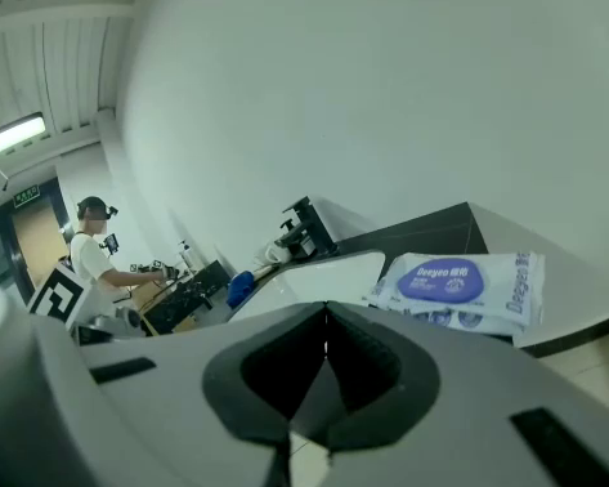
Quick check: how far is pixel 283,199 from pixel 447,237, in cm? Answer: 51.8 cm
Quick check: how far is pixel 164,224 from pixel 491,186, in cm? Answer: 205.7 cm
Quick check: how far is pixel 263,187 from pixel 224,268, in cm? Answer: 74.8 cm
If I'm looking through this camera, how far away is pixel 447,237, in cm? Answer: 33.6 cm
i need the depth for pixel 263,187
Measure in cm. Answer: 69.4 cm
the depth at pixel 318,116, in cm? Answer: 45.2 cm
